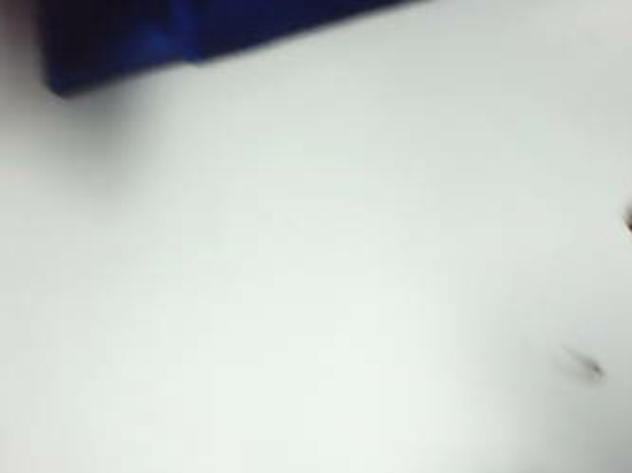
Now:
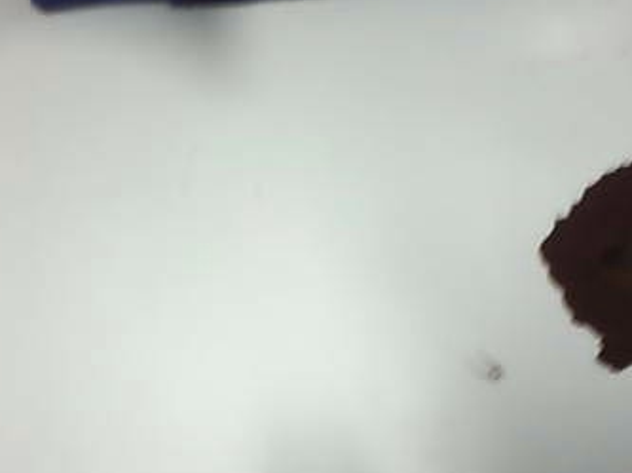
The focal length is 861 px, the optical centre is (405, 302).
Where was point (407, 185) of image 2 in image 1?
[456, 184]
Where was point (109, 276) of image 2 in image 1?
[127, 338]
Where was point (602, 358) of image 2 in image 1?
out of view
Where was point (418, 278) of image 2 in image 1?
[481, 280]
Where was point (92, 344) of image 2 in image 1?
[107, 415]
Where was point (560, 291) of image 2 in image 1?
out of view
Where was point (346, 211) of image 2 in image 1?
[389, 224]
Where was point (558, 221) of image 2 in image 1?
out of view
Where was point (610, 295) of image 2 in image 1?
out of view
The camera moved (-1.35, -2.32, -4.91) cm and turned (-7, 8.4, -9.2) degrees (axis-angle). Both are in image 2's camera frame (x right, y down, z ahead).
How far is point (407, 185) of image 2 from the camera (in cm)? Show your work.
Match in image 1: (456, 184)
Lens distortion: small
Without the rotation = (456, 184) rotated by (7, -8.4, 9.2) degrees = (357, 74)
Parallax in y = 74 - 185 = -111 px
Pixels from centre = 74 - 302 = -228 px
Depth = (focal length · move down - pixels from centre · move ahead) / parallax = (861 · (-2.32) - (-228) · (-4.91)) / (-111) = (-1997.52 - 1119.48) / (-111) = -3117 / (-111) = 28.1 cm
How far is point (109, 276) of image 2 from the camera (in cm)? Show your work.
Match in image 1: (127, 338)
Lens distortion: small
Without the rotation = (127, 338) rotated by (7, -8.4, 9.2) degrees = (-16, 173)
Parallax in x = -16 - 109 = -125 px
Pixels from centre = -16 - 405 = -421 px
Depth = (focal length · move right - pixels from centre · move ahead) / parallax = (861 · (-1.35) - (-421) · (-4.91)) / (-125) = (-1162.35 - 2067.11) / (-125) = -3229.46 / (-125) = 25.8 cm
